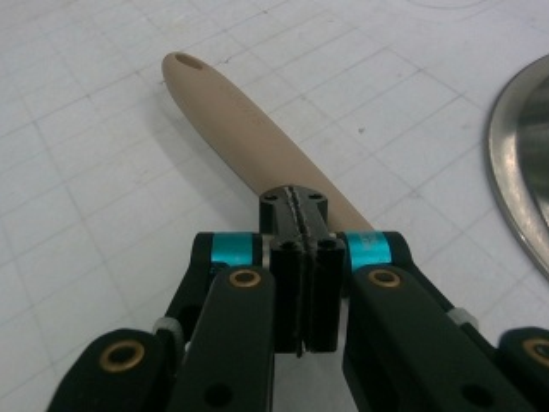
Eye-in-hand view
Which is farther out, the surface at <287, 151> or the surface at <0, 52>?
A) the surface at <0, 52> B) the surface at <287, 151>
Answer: A
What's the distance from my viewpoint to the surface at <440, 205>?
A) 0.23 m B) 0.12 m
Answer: B
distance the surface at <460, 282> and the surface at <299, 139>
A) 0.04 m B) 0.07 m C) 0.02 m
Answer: B
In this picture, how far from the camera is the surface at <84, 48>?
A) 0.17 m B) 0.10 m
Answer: A
